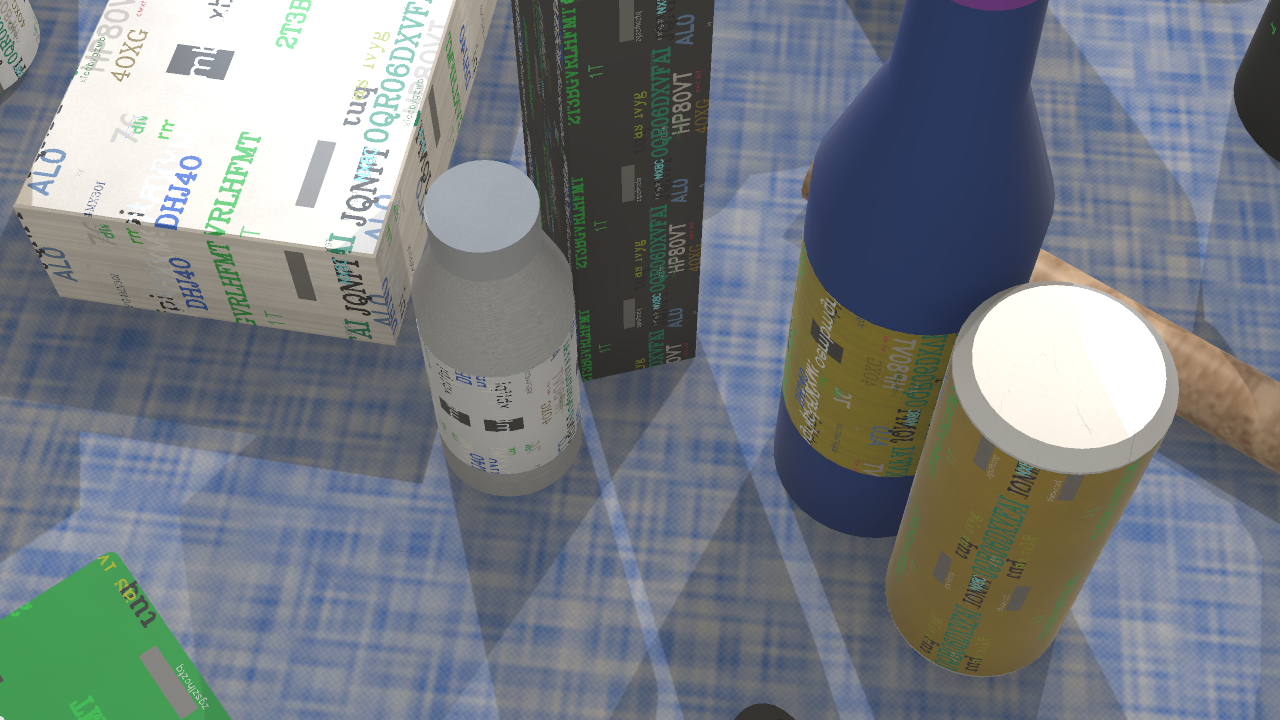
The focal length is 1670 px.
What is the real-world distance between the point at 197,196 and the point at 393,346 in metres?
0.080

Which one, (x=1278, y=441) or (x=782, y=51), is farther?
(x=782, y=51)

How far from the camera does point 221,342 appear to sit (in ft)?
1.810

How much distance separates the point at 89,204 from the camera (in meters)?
0.518

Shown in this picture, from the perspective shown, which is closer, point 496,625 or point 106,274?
point 496,625

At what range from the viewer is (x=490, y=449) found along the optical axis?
49.6 centimetres

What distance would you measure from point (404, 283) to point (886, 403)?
0.181m

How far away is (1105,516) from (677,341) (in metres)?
0.172

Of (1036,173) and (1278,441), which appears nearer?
(1036,173)

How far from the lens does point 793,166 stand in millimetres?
591

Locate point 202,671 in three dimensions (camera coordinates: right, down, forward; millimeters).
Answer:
(-129, 92, 491)

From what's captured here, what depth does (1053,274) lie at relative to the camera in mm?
535

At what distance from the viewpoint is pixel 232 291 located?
538 millimetres

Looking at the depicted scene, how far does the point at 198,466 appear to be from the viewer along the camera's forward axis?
1.729ft

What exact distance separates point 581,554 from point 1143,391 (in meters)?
0.191

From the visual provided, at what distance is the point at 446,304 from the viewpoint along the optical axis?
1.460ft

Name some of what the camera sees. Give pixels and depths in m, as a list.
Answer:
- bottle (497, 331): 0.446 m

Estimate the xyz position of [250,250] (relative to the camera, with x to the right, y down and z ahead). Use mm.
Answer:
(-121, -34, 516)
